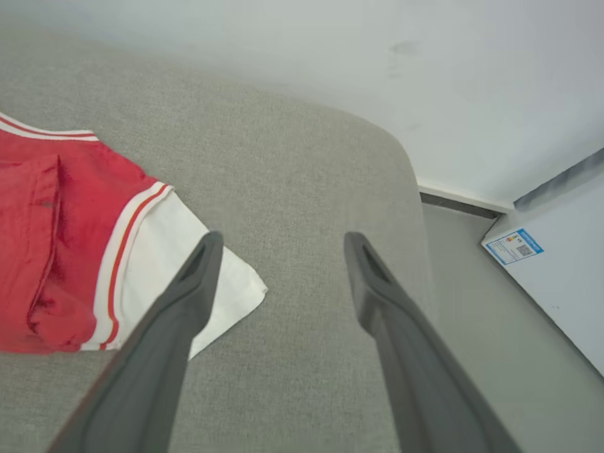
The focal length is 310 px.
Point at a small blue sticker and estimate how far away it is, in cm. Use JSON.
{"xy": [513, 246], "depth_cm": 74.8}
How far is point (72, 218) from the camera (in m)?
0.231
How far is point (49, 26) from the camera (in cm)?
52.1
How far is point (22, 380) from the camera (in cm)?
19.5
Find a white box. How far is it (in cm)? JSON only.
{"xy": [584, 283], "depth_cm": 66.6}
